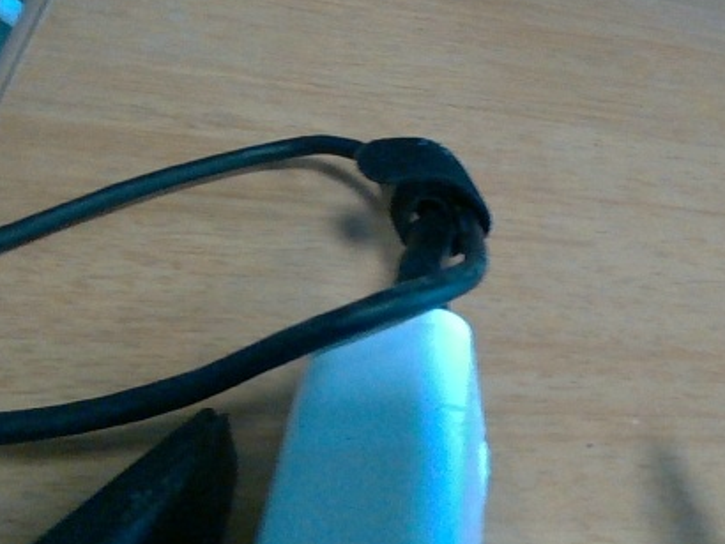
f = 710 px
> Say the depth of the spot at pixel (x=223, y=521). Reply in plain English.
Depth: 9.9 cm.
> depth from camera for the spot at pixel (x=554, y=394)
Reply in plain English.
14.0 cm, roughly.
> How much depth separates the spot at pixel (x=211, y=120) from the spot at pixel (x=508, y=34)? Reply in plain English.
It's 5.5 cm farther away.
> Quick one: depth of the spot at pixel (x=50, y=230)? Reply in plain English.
Roughly 14.7 cm.
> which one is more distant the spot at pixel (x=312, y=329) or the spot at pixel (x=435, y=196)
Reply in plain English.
The more distant is the spot at pixel (x=435, y=196).
